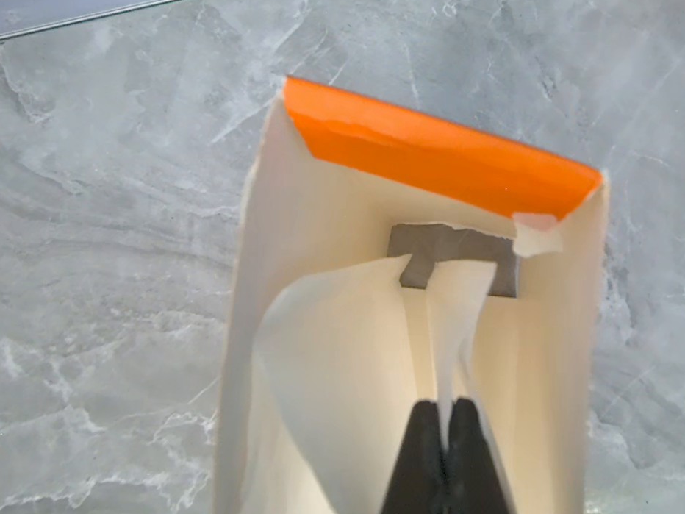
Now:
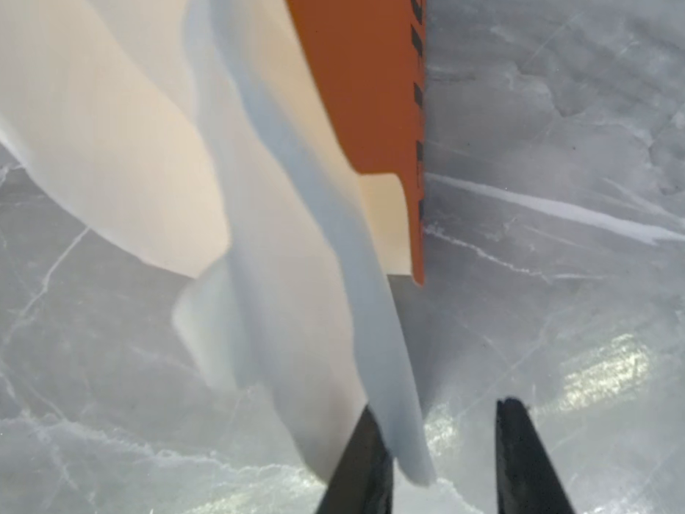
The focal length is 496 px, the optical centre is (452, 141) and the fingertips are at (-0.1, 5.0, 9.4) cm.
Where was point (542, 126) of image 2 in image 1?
[618, 476]
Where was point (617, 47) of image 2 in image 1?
[683, 404]
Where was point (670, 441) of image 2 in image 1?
out of view
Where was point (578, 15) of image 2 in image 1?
[649, 369]
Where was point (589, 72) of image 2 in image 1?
[659, 426]
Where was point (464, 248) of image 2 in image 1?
out of view
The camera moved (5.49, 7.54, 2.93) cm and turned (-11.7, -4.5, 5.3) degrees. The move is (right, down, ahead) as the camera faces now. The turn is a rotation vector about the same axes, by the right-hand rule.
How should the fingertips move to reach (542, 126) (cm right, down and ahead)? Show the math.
In image 1: (618, 476)
Lens distortion: small, but non-square pixels can throw off triangulation
Depth ~ 16.7 cm
Right of the camera = (x - centre x) * depth / focal length = (542 - 452) * 16.7 / 496 = 3.0 cm
Down from the camera = (y - centre y) * depth / focal length = (126 - 141) * 16.7 / 496 = -0.5 cm
Offset = (right, down, depth) - fingertips = (3.0, -0.5, 16.7) - (-0.1, 5.0, 9.4) = (3.1, -5.5, 7.3) cm
Between the fingers? no
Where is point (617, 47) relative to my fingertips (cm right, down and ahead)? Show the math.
In image 1: (683, 404)
Lens distortion: small, but non-square pixels can throw off triangulation
Depth ~ 16.8 cm
Right of the camera ~ 5.6 cm
Down from the camera ~ -3.0 cm
Offset = (right, down, depth) - fingertips = (5.6, -3.0, 16.8) - (-0.1, 5.0, 9.4) = (5.7, -8.0, 7.4) cm
Between the fingers? no
